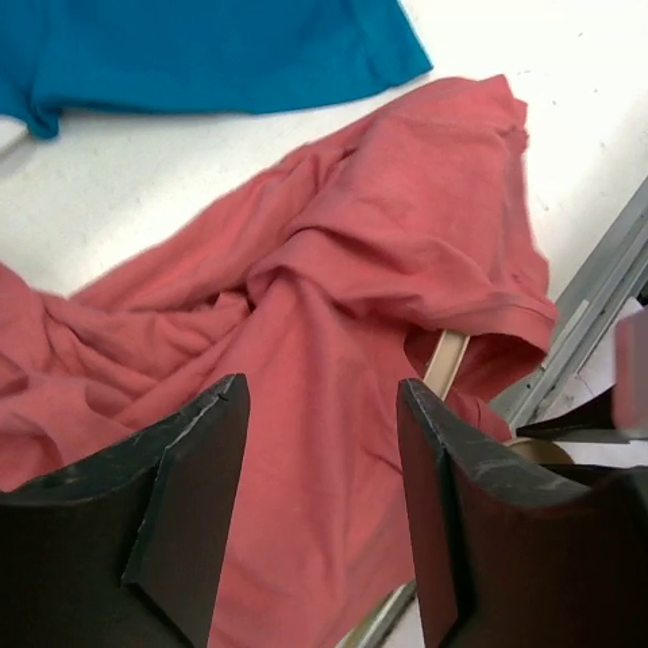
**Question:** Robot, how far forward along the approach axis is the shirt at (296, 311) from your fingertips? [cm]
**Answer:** 11.7 cm

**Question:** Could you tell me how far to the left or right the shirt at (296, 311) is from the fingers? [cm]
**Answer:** Left by 2.0 cm

